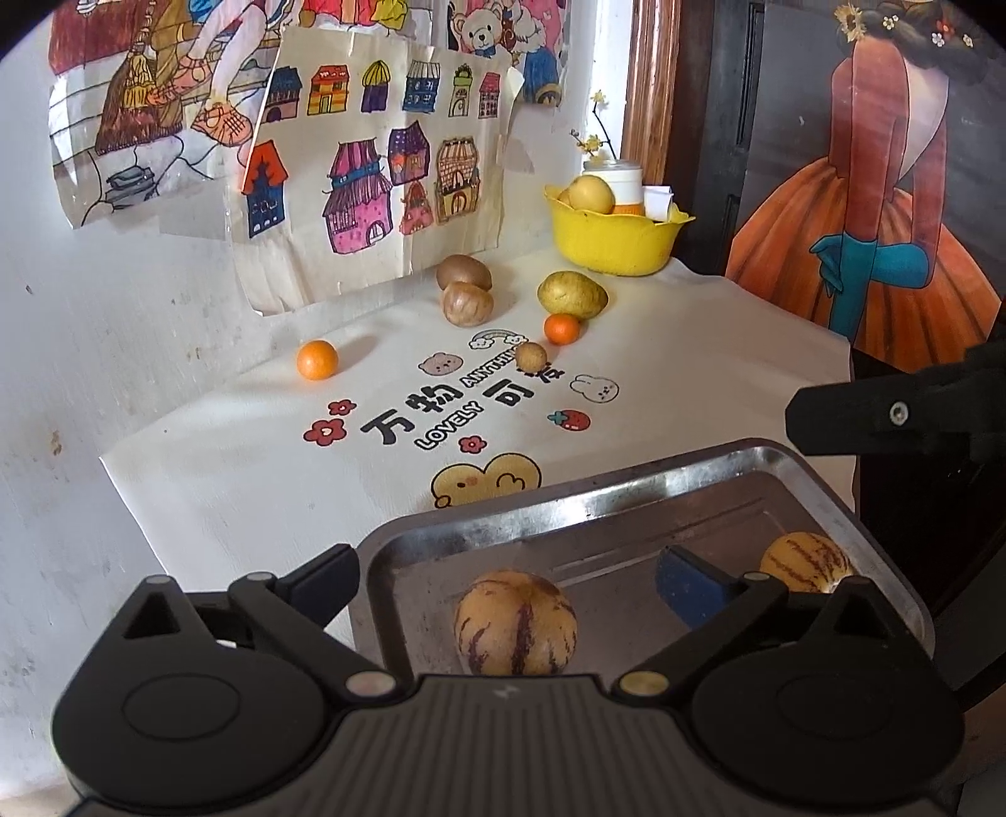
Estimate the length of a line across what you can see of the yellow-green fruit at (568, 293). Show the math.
Real size ~ 7.5 cm
Opposite edges: (539, 287), (608, 302)
Size in the image = sqrt((608 - 539)**2 + (302 - 287)**2) = 71 px
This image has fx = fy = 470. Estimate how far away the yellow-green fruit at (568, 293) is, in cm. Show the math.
Depth = focal length * real size / size in the image = 470 * 7.5 / 71 = 49.6 cm
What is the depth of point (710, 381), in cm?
41.1
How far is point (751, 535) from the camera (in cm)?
25.7
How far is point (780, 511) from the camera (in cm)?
27.2
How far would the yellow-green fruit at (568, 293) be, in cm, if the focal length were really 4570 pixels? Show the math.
Depth = focal length * real size / size in the image = 4570 * 7.5 / 71 = 482.7 cm
